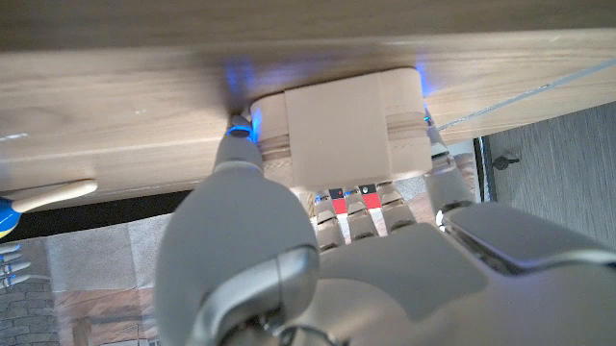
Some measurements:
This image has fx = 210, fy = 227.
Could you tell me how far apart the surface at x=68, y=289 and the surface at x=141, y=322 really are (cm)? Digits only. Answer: 23.0
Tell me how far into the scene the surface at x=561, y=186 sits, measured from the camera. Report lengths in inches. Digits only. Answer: 46.5
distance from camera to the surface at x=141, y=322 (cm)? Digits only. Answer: 67.8
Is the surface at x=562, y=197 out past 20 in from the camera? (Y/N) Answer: Y
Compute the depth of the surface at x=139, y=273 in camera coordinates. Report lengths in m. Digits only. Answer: 0.682
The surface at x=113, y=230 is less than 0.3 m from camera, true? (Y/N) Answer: N
